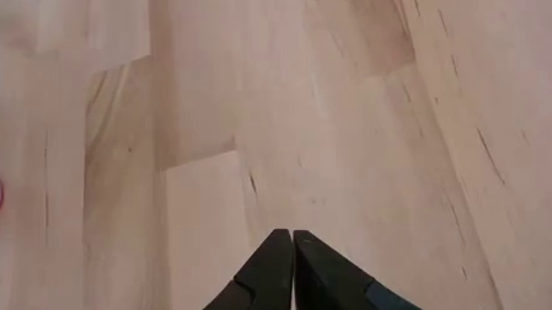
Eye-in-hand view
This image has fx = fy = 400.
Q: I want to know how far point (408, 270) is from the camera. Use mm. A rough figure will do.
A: Around 157 millimeters
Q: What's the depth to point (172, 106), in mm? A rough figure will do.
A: Around 222 millimeters
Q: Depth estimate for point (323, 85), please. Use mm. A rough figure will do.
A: Around 201 millimeters
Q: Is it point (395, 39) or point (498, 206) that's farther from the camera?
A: Point (395, 39)
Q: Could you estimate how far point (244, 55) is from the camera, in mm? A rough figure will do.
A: Around 222 millimeters
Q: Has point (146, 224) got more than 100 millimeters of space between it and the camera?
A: Yep
